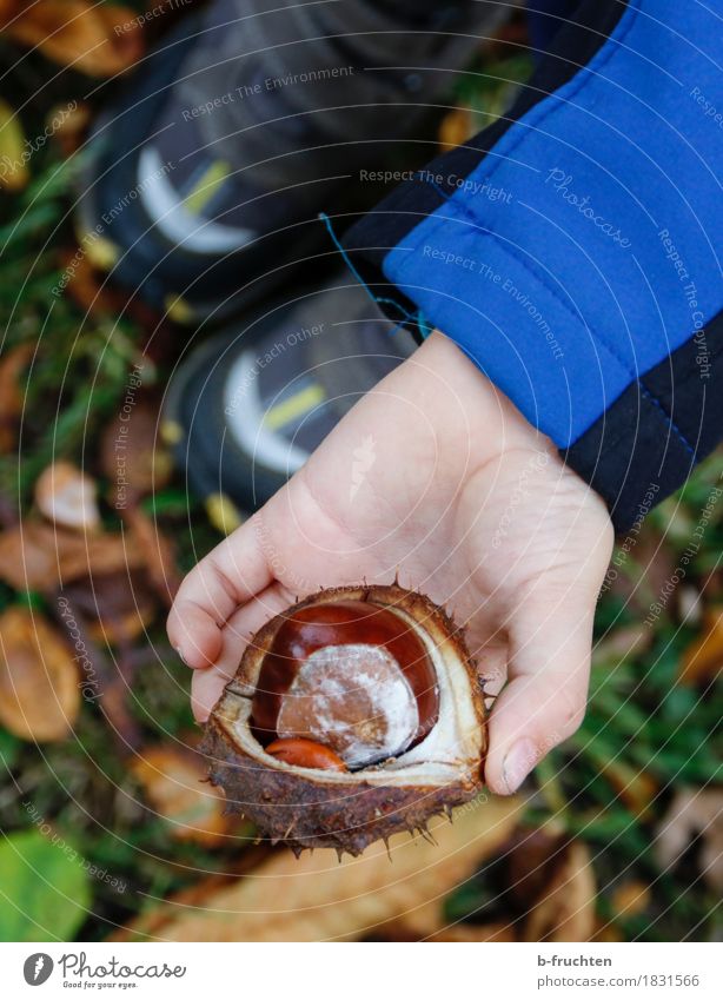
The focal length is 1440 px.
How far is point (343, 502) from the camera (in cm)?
30.9
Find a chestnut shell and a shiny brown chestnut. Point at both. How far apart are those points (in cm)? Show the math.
Chestnut shell: pixel (355, 792), depth ≈ 26.5 cm
Shiny brown chestnut: pixel (347, 683), depth ≈ 27.7 cm
Offset in the image plane ≈ 1.8 cm
Depth offset = 27.7 - 26.5 = 1.2 cm
Straight-line distance = √(offset in the image plane² + depth offset²) = √(1.8² + 1.2²) = 2.2 cm
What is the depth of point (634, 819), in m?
0.373
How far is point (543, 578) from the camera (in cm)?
29.0
